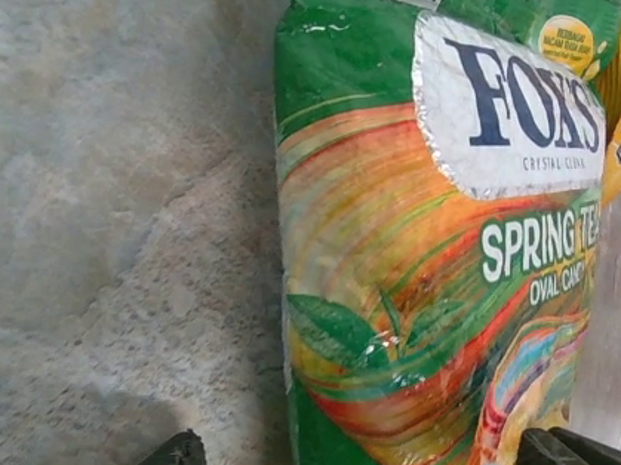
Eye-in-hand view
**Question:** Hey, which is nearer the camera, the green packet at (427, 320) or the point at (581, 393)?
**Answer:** That would be the green packet at (427, 320).

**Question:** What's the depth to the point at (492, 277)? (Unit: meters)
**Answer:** Looks like 0.102 meters.

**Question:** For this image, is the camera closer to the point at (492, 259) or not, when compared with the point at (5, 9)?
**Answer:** no

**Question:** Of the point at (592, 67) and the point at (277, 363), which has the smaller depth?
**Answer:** That's the point at (277, 363).

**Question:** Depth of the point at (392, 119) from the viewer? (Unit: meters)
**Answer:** The camera is 0.087 meters from the point at (392, 119).

